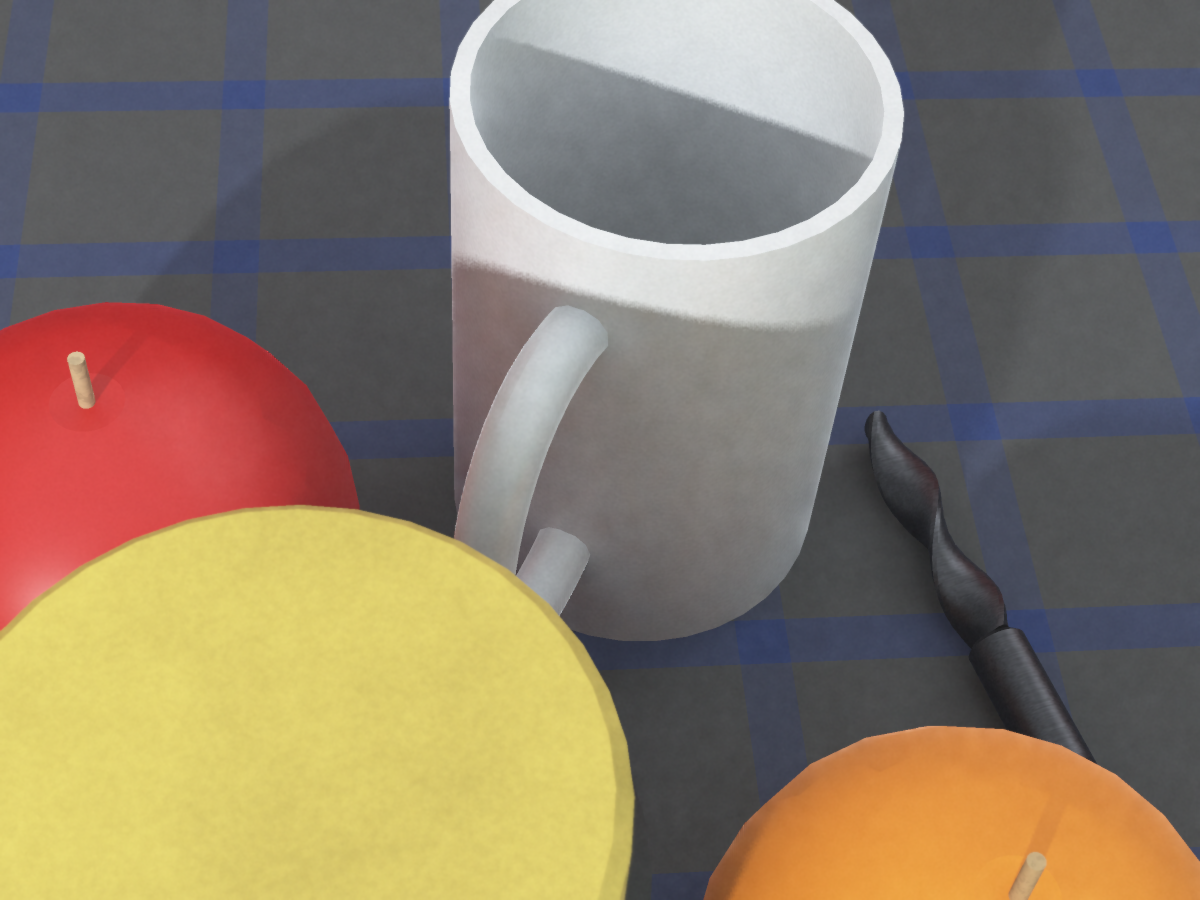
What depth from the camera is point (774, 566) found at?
354 mm

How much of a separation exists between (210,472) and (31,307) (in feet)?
0.408

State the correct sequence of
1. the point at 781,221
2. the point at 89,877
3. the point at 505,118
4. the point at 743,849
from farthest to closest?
the point at 781,221, the point at 505,118, the point at 743,849, the point at 89,877

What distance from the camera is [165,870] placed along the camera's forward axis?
19.0cm

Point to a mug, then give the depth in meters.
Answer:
(649, 326), 0.285 meters

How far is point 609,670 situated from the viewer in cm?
35.0

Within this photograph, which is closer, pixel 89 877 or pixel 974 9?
pixel 89 877

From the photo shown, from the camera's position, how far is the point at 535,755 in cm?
20.0

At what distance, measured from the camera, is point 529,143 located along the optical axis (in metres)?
0.333

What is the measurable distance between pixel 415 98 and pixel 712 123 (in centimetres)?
11.8

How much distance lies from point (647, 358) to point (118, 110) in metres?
0.190

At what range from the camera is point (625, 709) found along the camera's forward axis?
0.345 m

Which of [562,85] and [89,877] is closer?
[89,877]

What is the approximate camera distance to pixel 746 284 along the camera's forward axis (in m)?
0.279

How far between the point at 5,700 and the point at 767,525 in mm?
165

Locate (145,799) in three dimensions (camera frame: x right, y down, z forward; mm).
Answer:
(-45, 35, 194)

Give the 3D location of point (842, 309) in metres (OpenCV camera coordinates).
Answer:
(0.038, -0.022, 0.302)

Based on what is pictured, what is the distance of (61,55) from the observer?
44.0 cm
